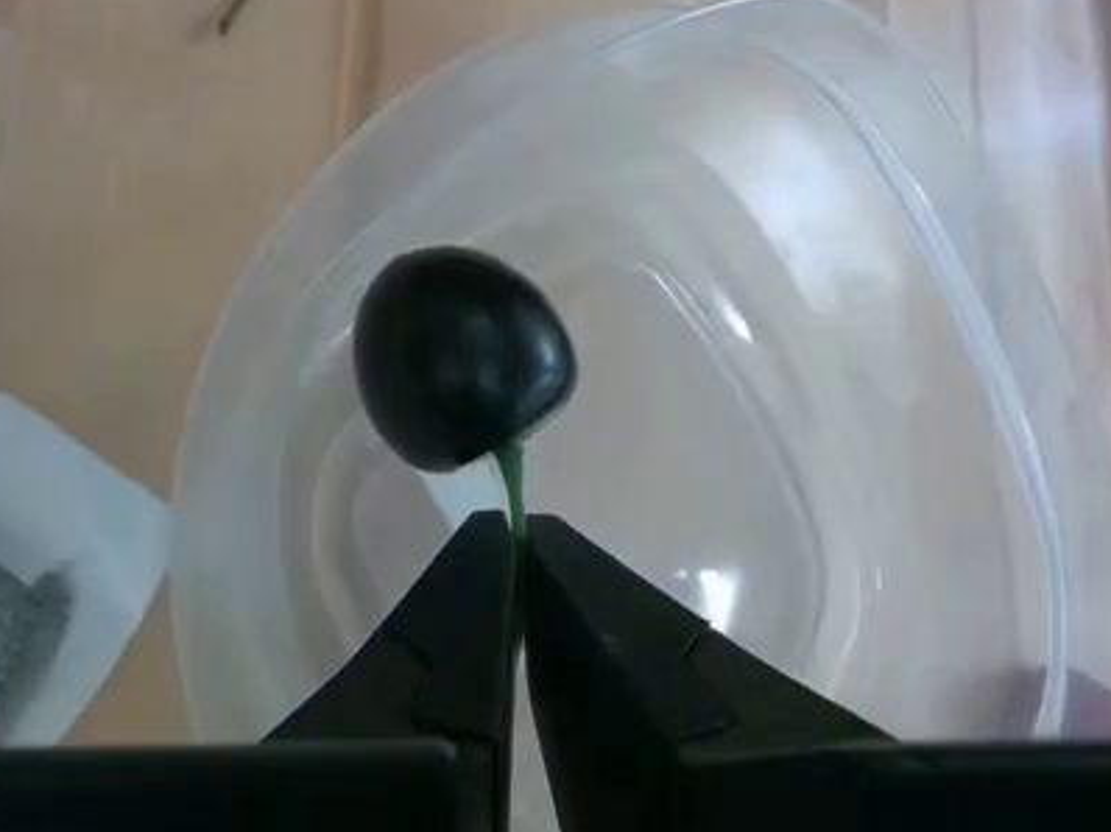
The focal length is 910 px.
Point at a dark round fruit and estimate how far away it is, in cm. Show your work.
Location: (461, 355)
Edges: (425, 470), (574, 382)
Size in pixels = √((574 - 425)² + (470 - 382)²) = 173 px
True size ≈ 2.0 cm
Distance = focal length × true size / size in pixels = 910 × 2.0 / 173 = 10.5 cm
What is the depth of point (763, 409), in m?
0.207
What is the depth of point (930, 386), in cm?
24.8
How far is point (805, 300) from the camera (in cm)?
22.1
